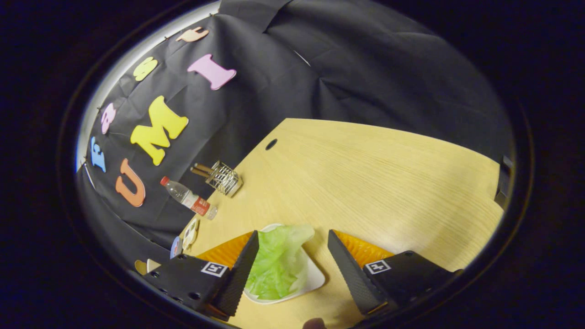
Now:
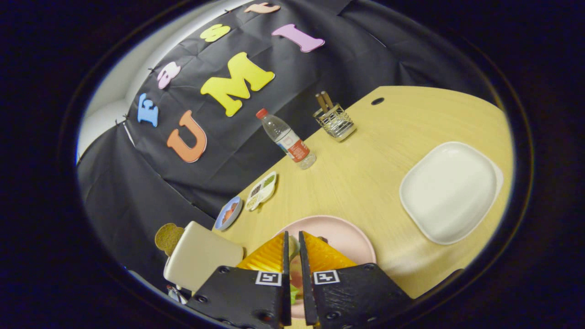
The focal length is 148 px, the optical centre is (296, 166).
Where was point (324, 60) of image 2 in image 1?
[236, 93]
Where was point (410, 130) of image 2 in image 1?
[275, 192]
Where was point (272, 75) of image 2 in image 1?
[186, 120]
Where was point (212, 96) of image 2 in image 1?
[139, 145]
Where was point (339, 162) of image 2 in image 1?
[224, 220]
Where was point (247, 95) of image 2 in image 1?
[167, 143]
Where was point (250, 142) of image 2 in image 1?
hidden
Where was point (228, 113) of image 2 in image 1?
[155, 162]
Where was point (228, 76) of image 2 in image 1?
[150, 124]
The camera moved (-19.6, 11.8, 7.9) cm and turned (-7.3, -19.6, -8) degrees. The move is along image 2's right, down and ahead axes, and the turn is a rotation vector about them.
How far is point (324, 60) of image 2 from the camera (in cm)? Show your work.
Same point in image 1: (236, 93)
Lens distortion: too large to triangulate
Depth ≈ 58.1 cm
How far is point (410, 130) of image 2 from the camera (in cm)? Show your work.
Same point in image 1: (275, 192)
Lens distortion: too large to triangulate
Depth ≈ 24.5 cm
